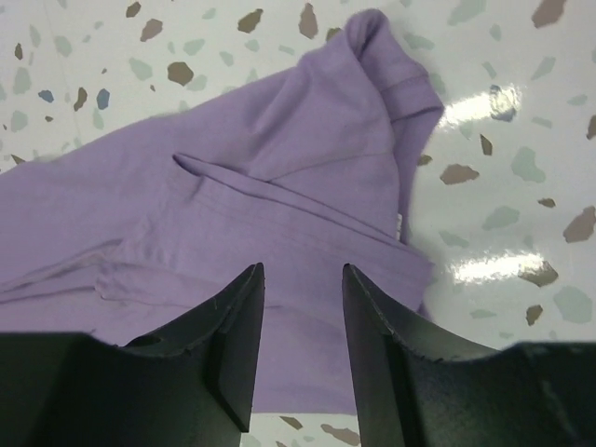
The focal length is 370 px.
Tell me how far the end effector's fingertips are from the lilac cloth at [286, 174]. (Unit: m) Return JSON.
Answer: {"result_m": 0.110}
